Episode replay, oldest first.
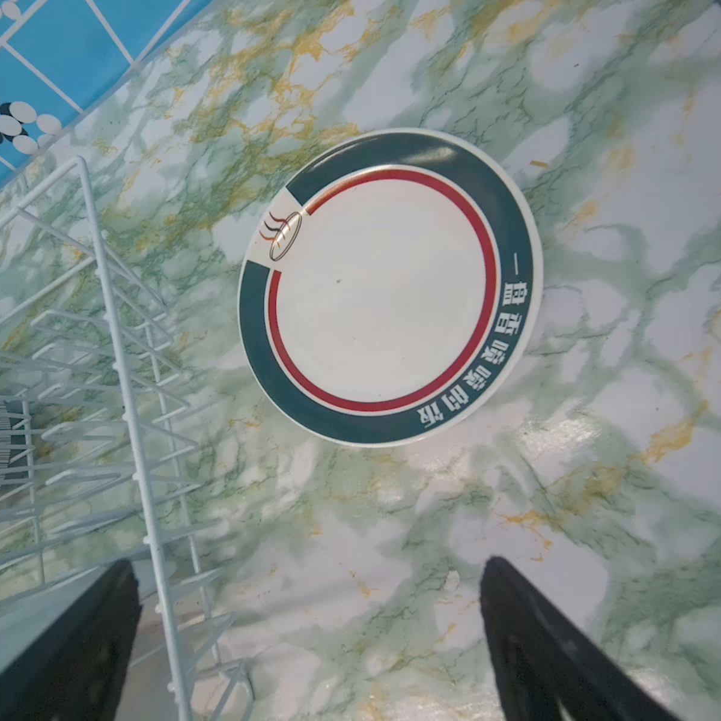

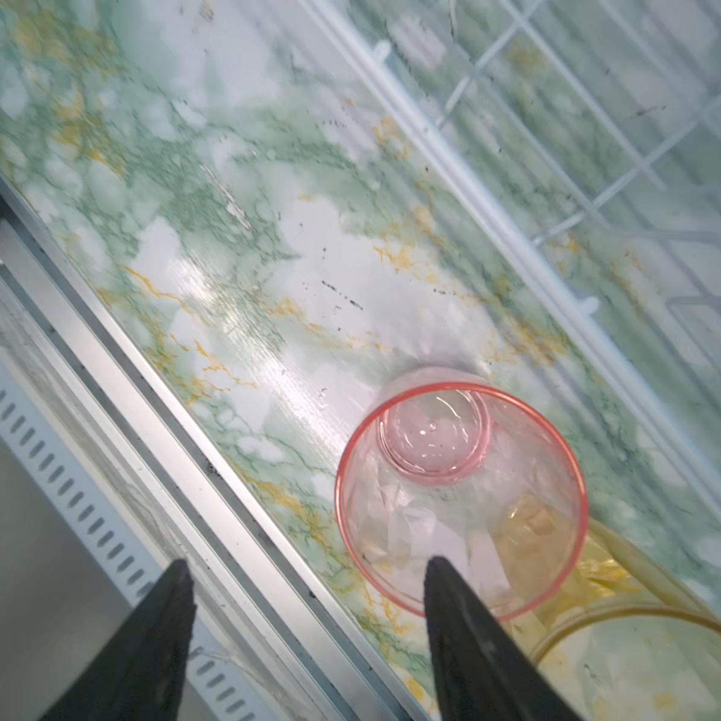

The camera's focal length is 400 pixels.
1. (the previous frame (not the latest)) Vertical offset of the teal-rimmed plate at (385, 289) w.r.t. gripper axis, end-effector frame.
up 0.7 centimetres
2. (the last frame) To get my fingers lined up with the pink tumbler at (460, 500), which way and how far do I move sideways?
right 8.8 centimetres
